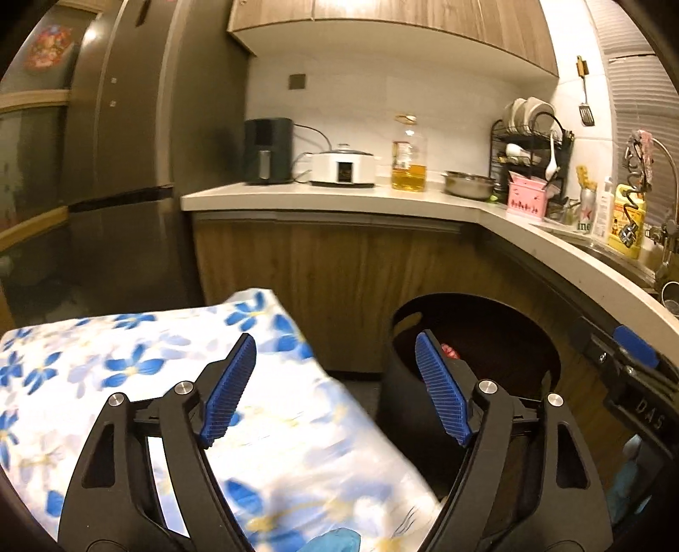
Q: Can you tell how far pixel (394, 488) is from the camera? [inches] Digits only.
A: 6.4
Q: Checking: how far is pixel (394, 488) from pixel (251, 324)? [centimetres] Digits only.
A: 33.4
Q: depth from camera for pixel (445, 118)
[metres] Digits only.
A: 1.093
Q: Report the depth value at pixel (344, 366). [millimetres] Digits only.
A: 1019
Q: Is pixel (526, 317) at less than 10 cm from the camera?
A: no
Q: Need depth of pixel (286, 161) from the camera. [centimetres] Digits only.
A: 105.4
